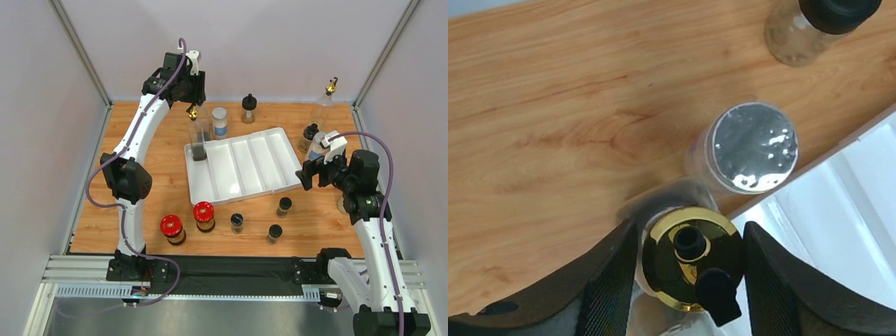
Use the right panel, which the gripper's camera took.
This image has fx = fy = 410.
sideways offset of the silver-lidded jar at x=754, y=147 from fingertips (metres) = right: 0.04
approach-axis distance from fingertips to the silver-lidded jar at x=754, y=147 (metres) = 0.10
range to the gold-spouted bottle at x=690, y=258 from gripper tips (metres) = 0.02
